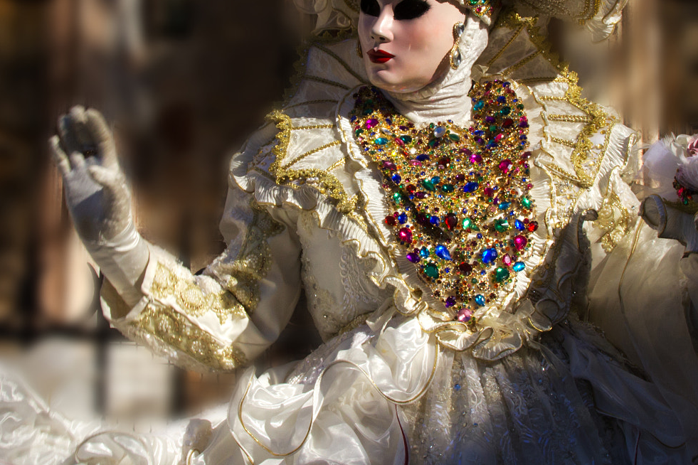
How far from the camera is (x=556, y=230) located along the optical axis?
200 centimetres

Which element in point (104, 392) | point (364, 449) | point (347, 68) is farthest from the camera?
point (104, 392)

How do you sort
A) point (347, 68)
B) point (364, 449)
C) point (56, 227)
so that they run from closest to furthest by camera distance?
1. point (364, 449)
2. point (347, 68)
3. point (56, 227)

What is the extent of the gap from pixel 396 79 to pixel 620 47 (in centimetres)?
354

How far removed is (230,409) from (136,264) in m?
0.29

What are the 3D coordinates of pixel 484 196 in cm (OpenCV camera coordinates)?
(23, -6, 200)

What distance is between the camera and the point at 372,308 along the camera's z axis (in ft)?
6.61

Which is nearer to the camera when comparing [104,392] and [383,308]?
[383,308]

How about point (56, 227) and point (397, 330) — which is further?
point (56, 227)

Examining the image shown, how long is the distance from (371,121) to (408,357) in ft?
1.45

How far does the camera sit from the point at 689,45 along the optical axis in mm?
5822

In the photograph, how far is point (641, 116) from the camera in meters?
5.37

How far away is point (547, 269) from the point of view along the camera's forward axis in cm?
199

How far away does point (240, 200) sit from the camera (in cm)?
213

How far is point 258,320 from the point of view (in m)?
2.12

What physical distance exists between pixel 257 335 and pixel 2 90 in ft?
14.1

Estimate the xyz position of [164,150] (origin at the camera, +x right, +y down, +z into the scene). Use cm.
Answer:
(-102, -46, 647)

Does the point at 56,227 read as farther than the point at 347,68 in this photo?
Yes

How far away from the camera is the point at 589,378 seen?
6.26ft

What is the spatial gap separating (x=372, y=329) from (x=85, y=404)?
3375 millimetres

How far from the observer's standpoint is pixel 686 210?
1.77 metres

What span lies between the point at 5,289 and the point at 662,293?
452 centimetres

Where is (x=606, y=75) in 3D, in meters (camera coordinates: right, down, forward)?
(1.16, -0.71, 5.25)
